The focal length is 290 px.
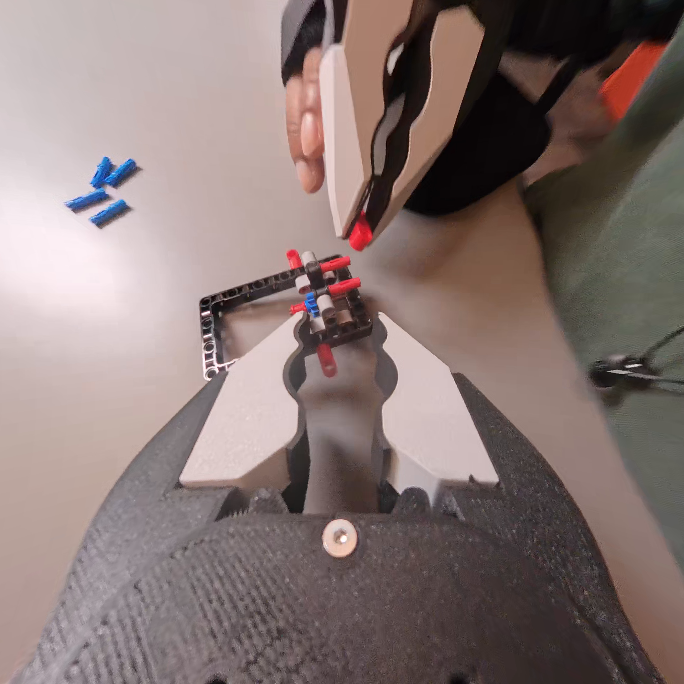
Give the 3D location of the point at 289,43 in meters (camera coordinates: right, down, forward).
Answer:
(-0.023, -0.130, 0.125)

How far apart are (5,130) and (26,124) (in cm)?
1.3

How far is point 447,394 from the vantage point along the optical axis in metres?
0.086

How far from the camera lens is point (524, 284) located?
213mm

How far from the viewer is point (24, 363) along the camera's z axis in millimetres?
152

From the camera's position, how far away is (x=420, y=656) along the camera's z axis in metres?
0.038

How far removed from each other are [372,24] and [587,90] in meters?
2.443

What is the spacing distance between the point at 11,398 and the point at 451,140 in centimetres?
32.1

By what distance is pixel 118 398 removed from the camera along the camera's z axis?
6.00 inches

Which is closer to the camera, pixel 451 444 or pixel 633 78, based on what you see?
pixel 451 444

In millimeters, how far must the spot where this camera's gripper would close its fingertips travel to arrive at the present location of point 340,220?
47

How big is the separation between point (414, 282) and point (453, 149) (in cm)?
11.2

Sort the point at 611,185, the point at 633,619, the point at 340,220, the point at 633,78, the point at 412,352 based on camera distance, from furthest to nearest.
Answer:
the point at 633,78 → the point at 611,185 → the point at 633,619 → the point at 340,220 → the point at 412,352

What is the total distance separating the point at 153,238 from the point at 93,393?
101 millimetres

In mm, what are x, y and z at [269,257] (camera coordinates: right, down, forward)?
(-48, -56, 192)

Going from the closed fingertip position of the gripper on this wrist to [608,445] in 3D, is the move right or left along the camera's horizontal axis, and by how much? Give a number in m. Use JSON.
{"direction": "right", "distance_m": 0.169}

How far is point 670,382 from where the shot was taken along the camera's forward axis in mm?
144

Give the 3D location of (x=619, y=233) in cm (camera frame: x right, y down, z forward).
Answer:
(16.0, -6.2, 16.5)

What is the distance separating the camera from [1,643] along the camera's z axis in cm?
11.6

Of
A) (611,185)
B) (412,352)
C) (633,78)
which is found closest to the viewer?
(412,352)

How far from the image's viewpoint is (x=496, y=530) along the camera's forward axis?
0.180 ft

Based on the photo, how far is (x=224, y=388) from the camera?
8.8 centimetres

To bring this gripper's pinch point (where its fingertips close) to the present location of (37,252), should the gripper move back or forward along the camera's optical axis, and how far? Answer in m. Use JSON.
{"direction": "forward", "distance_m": 0.019}

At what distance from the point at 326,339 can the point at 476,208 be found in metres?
0.179

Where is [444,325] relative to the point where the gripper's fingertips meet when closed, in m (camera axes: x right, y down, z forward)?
(0.069, 0.003, 0.041)

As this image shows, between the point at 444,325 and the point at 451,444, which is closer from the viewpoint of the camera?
the point at 451,444

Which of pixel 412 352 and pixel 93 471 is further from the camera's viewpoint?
pixel 93 471
